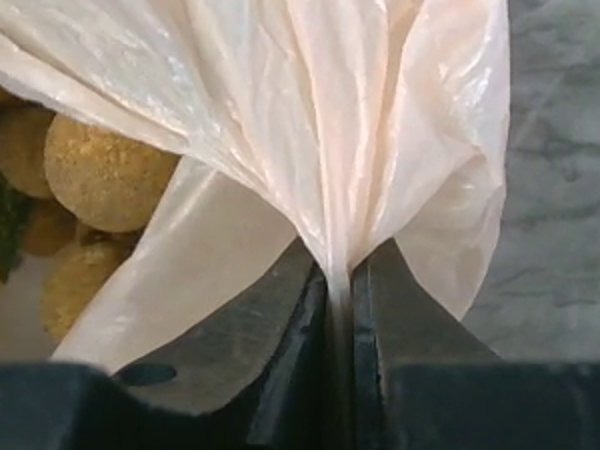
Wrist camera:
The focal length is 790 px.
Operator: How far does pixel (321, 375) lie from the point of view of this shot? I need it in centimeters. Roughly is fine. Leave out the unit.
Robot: 9
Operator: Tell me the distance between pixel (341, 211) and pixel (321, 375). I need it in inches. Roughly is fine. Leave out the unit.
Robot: 2
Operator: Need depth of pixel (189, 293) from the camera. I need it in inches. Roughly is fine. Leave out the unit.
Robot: 6
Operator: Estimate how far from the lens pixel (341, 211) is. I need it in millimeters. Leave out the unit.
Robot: 132
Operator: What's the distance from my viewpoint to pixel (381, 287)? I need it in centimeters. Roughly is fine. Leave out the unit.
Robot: 11
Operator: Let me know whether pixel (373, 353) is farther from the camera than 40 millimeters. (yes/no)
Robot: Yes.
